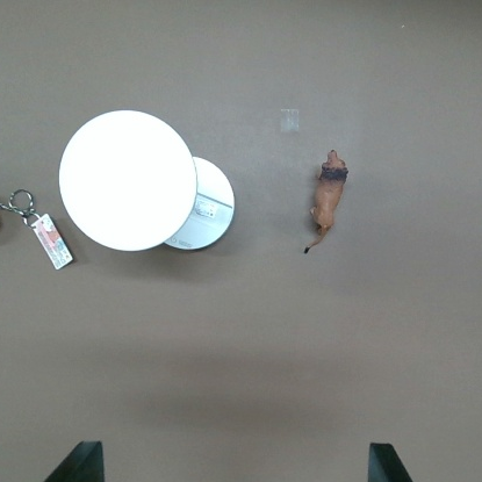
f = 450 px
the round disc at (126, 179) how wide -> 11.5 centimeters
